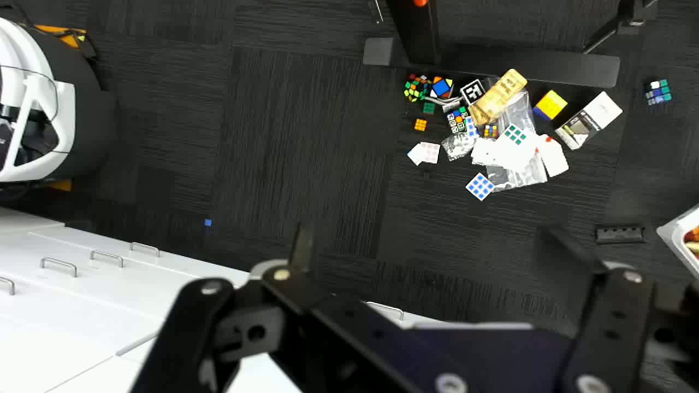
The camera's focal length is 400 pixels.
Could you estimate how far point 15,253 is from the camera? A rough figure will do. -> 44 in
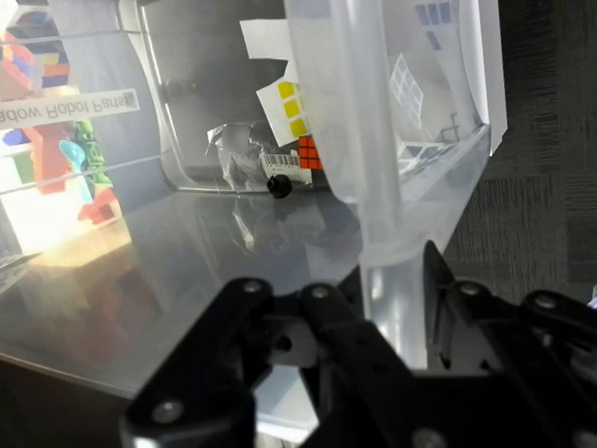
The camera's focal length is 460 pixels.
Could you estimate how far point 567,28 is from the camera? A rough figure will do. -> 42 in
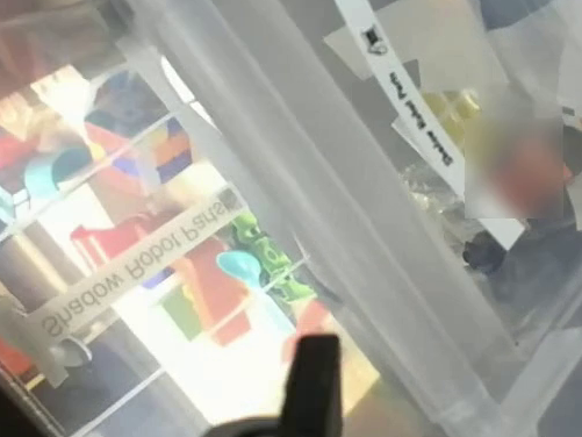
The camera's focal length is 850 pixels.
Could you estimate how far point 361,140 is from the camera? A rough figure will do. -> 7 in
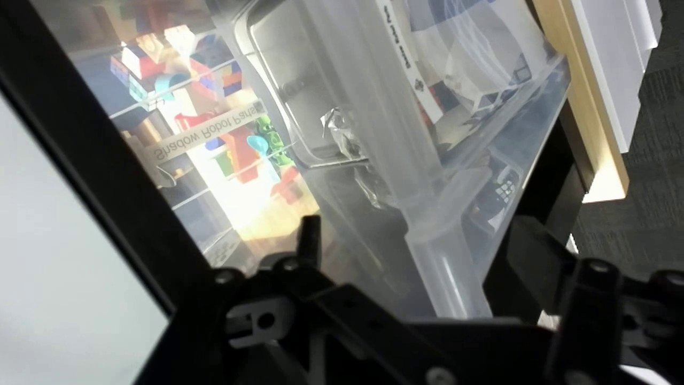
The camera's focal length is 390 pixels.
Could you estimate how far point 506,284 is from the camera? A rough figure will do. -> 11 in
